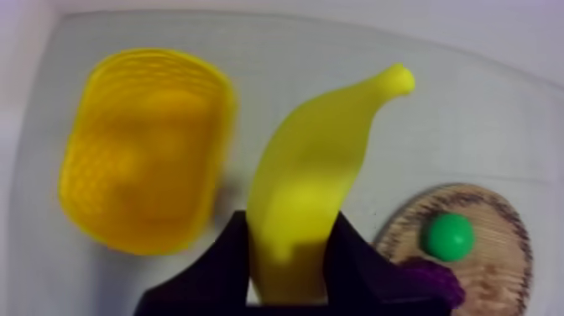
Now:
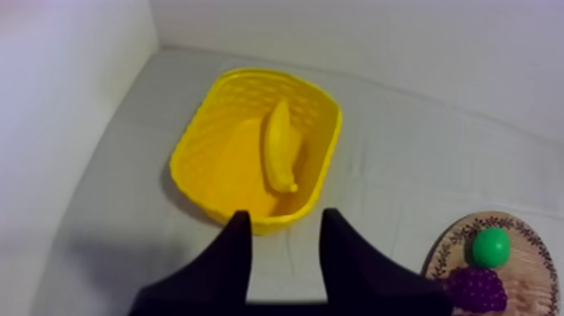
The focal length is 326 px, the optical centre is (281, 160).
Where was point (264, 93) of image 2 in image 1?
[154, 69]
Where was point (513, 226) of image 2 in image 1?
[485, 201]
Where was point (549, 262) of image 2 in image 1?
[525, 242]
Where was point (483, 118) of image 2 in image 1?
[459, 52]
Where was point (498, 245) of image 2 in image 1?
[457, 239]
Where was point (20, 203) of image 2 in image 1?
out of view
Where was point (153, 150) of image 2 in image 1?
[62, 147]
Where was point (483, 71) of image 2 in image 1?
[457, 1]
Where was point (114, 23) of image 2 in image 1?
out of view
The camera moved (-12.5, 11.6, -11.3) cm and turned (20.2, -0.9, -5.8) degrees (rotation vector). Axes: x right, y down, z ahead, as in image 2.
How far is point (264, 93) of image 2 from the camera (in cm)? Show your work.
In image 1: (154, 69)
Lens distortion: too large to triangulate
Depth by eye ≈ 52.2 cm
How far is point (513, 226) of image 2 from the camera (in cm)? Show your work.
In image 1: (485, 201)
Lens distortion: too large to triangulate
Depth by eye ≈ 48.7 cm
